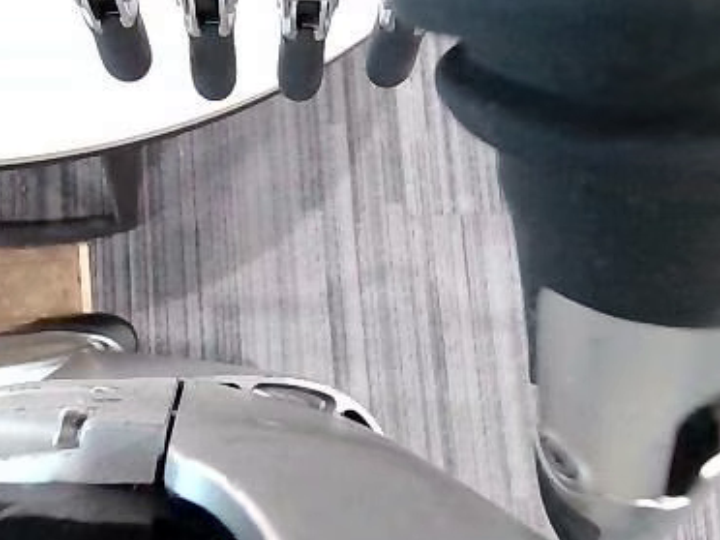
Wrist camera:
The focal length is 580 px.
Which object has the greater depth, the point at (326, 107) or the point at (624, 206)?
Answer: the point at (326, 107)
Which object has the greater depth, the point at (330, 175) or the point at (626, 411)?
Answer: the point at (330, 175)
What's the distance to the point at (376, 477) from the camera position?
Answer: about 0.099 meters
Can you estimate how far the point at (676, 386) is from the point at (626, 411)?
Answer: about 0.008 meters
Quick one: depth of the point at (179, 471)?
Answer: about 0.102 meters
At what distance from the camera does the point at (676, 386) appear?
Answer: about 0.084 meters
